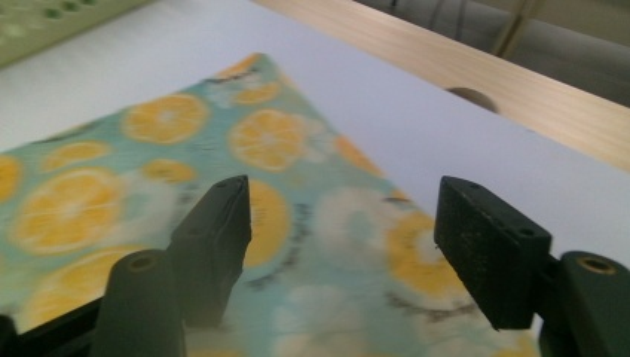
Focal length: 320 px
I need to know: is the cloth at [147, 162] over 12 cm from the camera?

Yes.

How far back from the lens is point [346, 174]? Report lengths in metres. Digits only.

0.191

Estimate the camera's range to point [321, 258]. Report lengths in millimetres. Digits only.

163

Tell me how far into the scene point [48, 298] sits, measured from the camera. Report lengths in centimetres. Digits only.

14.1

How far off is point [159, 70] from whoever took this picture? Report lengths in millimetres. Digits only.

250

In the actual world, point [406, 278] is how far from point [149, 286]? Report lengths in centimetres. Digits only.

12.7

